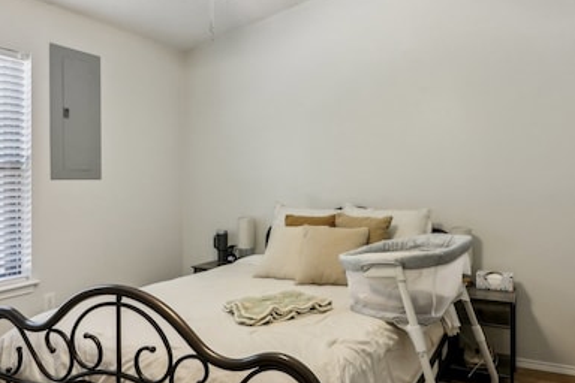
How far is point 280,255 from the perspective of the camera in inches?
109

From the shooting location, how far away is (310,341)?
155 centimetres

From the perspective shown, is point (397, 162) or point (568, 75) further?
point (397, 162)

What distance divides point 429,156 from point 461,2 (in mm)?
1124

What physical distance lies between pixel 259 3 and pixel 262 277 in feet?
7.32

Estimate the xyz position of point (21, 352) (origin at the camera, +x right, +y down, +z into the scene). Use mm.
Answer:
(-1012, 625, 1795)

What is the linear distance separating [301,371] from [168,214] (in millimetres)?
3213

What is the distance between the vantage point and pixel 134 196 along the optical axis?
12.5 feet

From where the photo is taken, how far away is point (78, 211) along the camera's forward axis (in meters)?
3.39

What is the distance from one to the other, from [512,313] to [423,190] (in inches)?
41.4

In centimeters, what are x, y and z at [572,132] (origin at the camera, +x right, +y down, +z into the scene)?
(185, -38, 249)

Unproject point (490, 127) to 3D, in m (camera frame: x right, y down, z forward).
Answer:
(1.42, -0.44, 2.75)

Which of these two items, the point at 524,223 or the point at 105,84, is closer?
the point at 524,223

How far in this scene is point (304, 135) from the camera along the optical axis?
3.56 meters

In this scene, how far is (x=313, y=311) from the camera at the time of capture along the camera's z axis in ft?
6.36

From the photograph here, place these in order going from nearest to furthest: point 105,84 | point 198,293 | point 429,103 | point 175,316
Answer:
point 175,316, point 198,293, point 429,103, point 105,84

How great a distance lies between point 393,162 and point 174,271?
2.38 m

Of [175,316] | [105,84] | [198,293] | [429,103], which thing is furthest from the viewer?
[105,84]

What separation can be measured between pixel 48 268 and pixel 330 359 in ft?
8.37

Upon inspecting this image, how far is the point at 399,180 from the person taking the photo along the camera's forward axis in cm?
311

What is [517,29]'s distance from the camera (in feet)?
8.72

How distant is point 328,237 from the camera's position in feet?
8.52

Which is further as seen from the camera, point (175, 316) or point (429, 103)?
point (429, 103)
